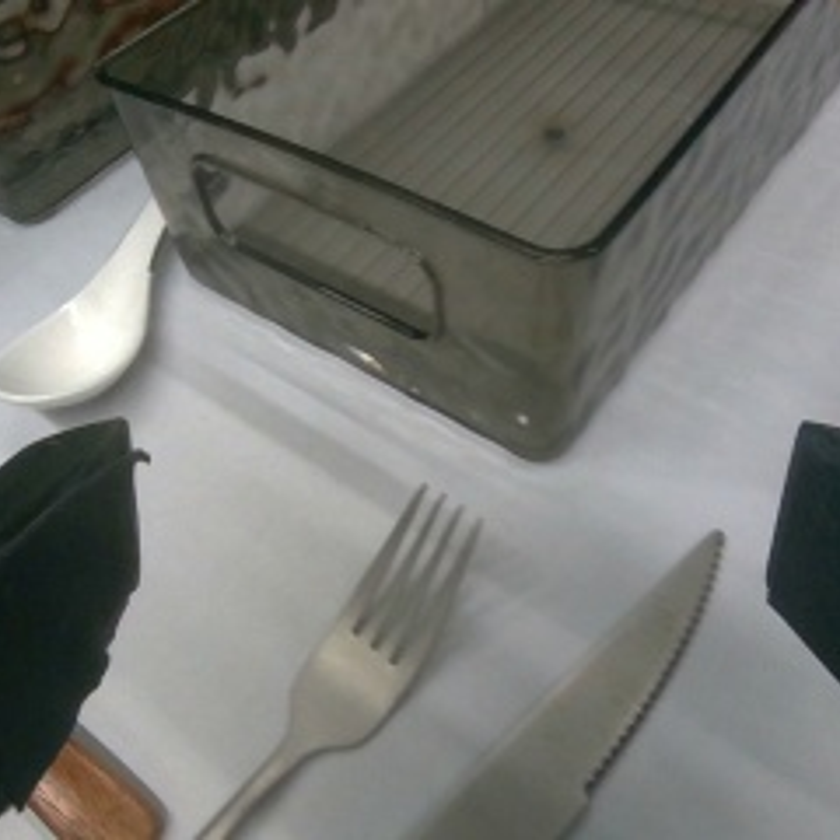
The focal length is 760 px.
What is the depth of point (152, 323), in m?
0.256
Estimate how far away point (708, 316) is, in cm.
22.9
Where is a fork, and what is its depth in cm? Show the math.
Location: (372, 645)
Opposite edges: (308, 658), (391, 710)
Size in pixels = √((391 − 308)² + (710 − 658)²) = 98 px
Actual size ≈ 2.3 cm
Distance from the camera = focal length × actual size / size in pixels = 760 × 2.3 / 98 = 17.8 cm
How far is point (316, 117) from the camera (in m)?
0.290
